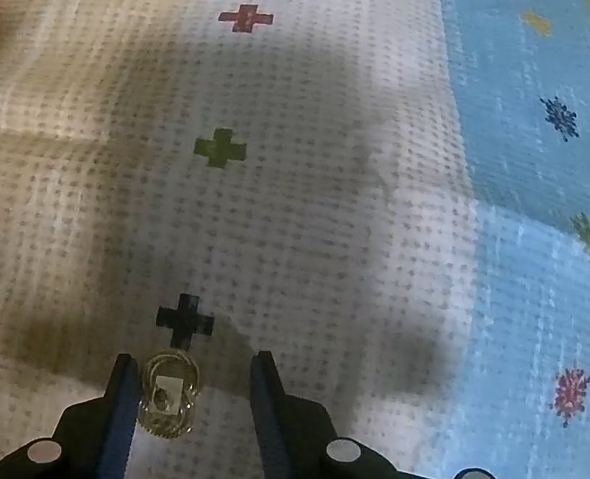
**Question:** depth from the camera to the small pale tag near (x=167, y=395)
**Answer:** Around 12 cm

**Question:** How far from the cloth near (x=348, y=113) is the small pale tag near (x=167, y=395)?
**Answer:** Around 11 cm

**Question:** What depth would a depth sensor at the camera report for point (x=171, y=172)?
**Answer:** Around 13 cm

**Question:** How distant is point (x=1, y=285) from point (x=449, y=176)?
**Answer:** Around 15 cm

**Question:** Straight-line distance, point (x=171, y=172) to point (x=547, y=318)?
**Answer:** Around 14 cm

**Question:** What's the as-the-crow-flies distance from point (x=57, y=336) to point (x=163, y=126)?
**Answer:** Around 7 cm

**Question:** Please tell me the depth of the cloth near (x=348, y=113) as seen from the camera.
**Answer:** Around 15 cm

